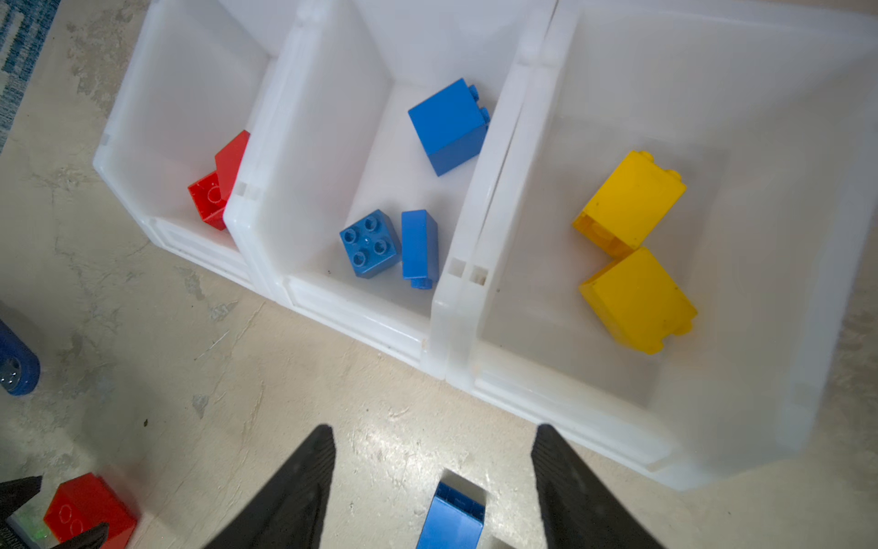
Gripper needs to face the blue brick at [419, 225]. What's the shift across and up/down? Answer: The move is 0.7 centimetres to the left and 2.5 centimetres up.
fingertips to the white bin at [736, 88], full move in tool frame pls Answer: 13.6 centimetres to the right, 9.3 centimetres up and 9.3 centimetres forward in the hand's frame.
What forward advance puts the fingertips level with the blue brick at [419, 225]? Answer: Still 11.8 centimetres.
State the lateral offset of the blue lego at [449, 121] with respect to the gripper tips. Answer: It's 1.2 centimetres to the right.
If you want to line up with the yellow lego at [632, 294], is it a left or a right move? Answer: Right for the yellow lego at [632, 294].
